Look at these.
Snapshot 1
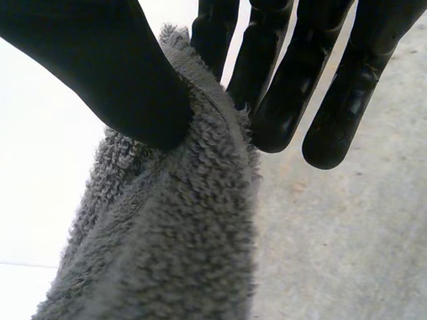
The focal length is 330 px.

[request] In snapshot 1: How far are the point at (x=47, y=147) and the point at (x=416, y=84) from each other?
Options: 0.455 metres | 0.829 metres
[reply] 0.829 metres
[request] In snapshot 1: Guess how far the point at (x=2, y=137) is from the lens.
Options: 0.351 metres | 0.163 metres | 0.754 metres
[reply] 0.754 metres
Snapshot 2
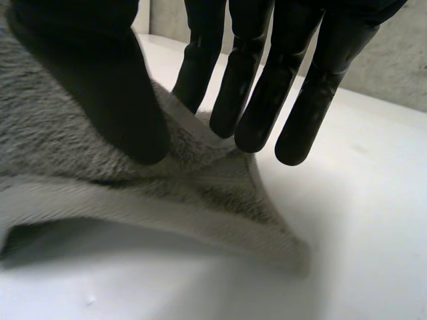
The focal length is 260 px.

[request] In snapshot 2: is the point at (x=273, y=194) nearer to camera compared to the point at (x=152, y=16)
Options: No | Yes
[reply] Yes
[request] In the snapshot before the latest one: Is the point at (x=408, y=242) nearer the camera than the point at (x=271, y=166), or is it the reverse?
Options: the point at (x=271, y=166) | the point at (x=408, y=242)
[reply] the point at (x=408, y=242)
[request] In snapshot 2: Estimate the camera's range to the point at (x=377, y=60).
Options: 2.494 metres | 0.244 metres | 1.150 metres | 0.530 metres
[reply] 0.530 metres
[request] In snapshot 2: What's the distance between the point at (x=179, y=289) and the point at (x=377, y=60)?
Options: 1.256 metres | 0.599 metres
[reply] 0.599 metres
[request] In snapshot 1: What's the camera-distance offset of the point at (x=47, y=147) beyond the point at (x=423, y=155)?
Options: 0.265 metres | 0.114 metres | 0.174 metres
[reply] 0.114 metres
